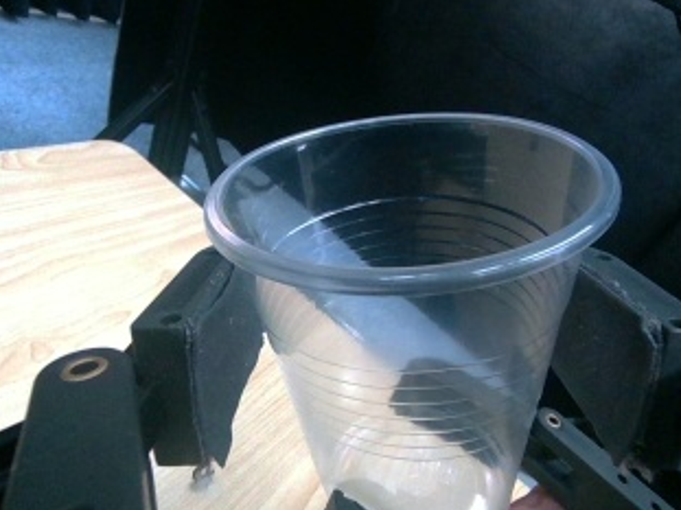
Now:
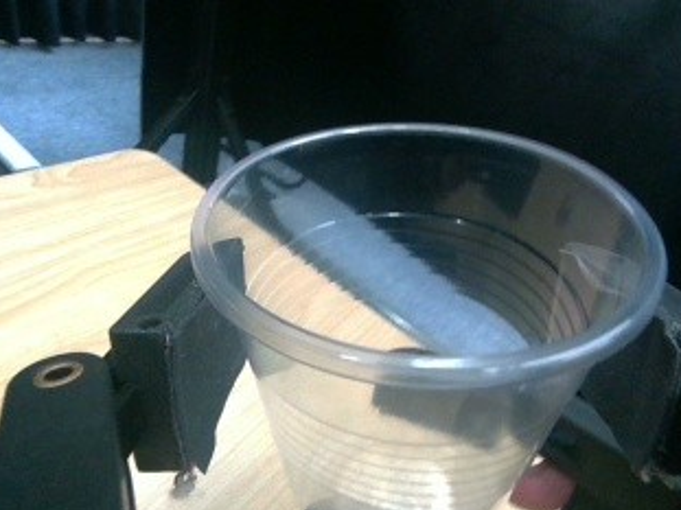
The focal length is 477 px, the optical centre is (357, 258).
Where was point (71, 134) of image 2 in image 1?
[32, 111]
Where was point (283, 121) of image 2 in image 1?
[257, 123]
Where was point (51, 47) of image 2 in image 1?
[18, 16]
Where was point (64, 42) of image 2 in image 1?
[33, 14]
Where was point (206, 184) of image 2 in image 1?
[173, 177]
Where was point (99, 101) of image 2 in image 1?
[66, 80]
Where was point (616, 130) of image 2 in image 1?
hidden
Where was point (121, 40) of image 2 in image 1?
[95, 20]
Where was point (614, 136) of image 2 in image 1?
hidden
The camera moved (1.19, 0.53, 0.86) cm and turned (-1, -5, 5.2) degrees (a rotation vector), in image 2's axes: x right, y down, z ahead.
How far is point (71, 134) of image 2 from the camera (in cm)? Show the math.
In image 1: (32, 111)
Lens distortion: small
Without the rotation = (32, 111) rotated by (1, 5, -5.2) degrees = (77, 137)
Shift in x = 77 - 71 = 6 px, too small to triangulate
Depth: about 150.7 cm
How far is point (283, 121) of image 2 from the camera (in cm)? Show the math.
In image 1: (257, 123)
Lens distortion: small
Without the rotation = (257, 123) rotated by (1, 5, -5.2) degrees = (287, 124)
Shift in x = 287 - 283 = 4 px, too small to triangulate
Depth: about 134.8 cm
